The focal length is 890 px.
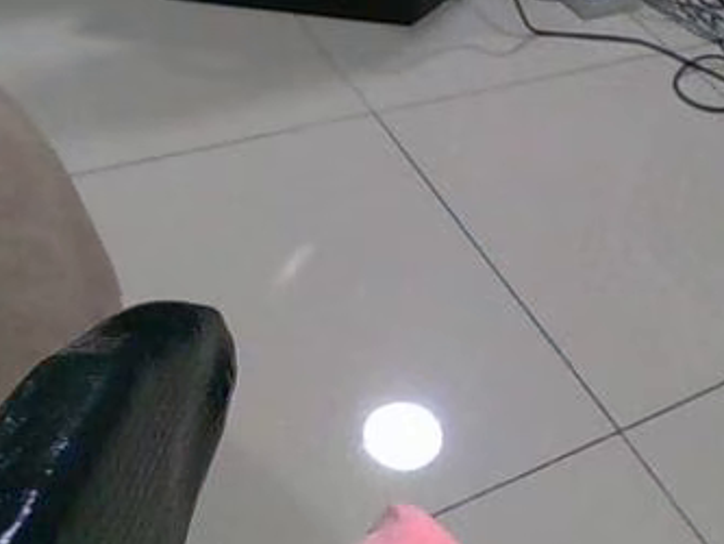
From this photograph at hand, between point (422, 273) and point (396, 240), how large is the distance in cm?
5.7

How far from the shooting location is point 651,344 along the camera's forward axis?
3.198 ft

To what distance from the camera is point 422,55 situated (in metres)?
1.318

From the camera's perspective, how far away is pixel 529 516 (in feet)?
2.713

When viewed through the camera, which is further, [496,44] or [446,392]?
[496,44]

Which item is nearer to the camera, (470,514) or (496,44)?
(470,514)

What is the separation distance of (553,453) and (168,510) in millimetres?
833

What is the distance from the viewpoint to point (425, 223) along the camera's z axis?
1073 mm

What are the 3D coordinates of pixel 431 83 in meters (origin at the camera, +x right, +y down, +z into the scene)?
(0.102, -0.269, 1.272)

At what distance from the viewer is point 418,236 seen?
41.63 inches

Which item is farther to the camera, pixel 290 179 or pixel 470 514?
pixel 290 179

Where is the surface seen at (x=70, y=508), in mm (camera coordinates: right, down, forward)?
(-20, 17, 65)

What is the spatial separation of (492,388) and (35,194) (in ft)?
1.772

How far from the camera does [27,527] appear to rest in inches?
2.46

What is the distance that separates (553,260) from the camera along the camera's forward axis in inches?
41.38

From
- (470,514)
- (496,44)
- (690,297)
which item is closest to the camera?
(470,514)

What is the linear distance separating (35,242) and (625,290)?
2.391 feet

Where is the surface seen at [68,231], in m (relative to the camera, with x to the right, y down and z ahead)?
(-0.164, -0.022, 0.516)

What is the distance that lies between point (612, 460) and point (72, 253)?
23.04 inches

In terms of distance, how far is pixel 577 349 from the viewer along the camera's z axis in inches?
37.96

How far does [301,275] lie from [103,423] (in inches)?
36.64

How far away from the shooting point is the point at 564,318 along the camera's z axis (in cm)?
99.2

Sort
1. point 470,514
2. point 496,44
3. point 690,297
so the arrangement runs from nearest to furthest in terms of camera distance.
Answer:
point 470,514, point 690,297, point 496,44
